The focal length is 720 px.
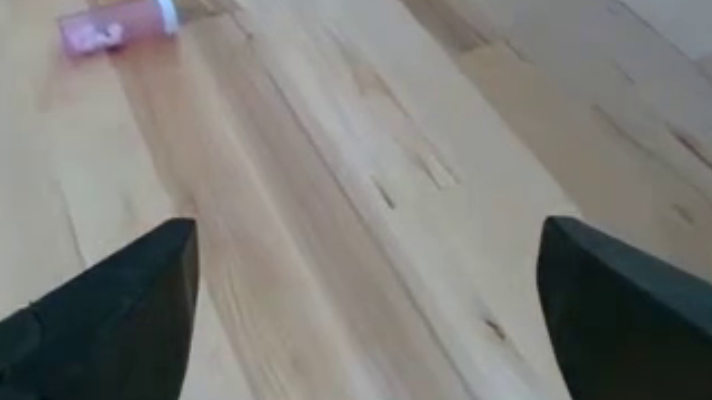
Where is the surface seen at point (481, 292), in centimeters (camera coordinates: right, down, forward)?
(5.3, 3.9, 32.0)

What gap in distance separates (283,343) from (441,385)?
6.4 cm

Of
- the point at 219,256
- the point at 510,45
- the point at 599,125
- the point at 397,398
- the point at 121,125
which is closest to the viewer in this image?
the point at 397,398

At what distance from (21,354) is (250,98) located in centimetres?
32.0

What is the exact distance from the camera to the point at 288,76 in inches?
15.26

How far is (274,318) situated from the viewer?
30.3cm

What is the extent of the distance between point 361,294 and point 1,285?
15.2 cm

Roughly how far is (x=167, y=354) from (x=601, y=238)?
0.06 meters

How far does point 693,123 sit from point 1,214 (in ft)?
1.16

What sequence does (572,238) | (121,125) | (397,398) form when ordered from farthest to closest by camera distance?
(121,125)
(397,398)
(572,238)

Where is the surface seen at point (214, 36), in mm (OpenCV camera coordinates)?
(-81, -94, 402)

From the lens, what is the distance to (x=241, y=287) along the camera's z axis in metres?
0.31

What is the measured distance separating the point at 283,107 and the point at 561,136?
145mm

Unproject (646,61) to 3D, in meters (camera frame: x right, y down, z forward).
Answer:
(0.167, -0.081, 0.422)

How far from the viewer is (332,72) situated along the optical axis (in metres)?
0.39

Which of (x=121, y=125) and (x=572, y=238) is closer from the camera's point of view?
(x=572, y=238)

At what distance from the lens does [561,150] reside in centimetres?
37.5

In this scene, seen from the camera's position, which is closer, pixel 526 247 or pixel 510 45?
pixel 526 247

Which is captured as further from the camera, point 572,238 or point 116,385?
point 572,238

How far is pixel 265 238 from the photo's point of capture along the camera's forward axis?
1.068 feet

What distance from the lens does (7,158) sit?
33.7cm

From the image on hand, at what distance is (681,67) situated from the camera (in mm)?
421

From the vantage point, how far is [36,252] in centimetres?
31.0
